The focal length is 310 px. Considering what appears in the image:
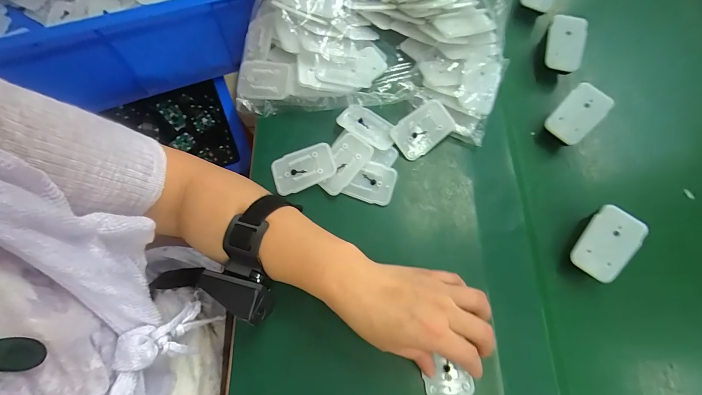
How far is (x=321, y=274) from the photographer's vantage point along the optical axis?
0.24 m

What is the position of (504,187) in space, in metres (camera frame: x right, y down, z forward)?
(0.168, -0.011, 0.333)

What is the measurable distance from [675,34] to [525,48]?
2.135 feet

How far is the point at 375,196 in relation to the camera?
329 millimetres

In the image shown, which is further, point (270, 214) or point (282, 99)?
point (282, 99)

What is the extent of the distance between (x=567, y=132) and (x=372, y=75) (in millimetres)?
229

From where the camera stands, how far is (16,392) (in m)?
0.15

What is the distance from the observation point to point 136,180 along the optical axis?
0.24 meters

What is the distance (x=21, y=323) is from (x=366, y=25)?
0.41 meters

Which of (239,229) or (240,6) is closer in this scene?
(239,229)

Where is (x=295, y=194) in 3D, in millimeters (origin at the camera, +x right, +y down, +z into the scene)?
(-59, -3, 327)

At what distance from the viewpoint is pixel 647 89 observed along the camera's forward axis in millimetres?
874

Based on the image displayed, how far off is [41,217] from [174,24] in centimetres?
34.5

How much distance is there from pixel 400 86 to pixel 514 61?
194 millimetres

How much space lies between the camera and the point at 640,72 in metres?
0.86

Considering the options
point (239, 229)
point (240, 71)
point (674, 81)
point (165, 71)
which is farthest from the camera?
point (674, 81)

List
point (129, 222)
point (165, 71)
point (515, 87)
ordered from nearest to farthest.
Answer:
1. point (129, 222)
2. point (515, 87)
3. point (165, 71)

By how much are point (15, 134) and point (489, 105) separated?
389mm

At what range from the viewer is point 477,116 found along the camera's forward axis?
1.115 ft

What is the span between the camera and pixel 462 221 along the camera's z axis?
1.055ft

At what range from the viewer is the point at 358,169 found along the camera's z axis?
33.1cm

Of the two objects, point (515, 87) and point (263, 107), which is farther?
point (515, 87)

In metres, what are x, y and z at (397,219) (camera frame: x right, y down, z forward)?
(0.050, 0.024, 0.328)
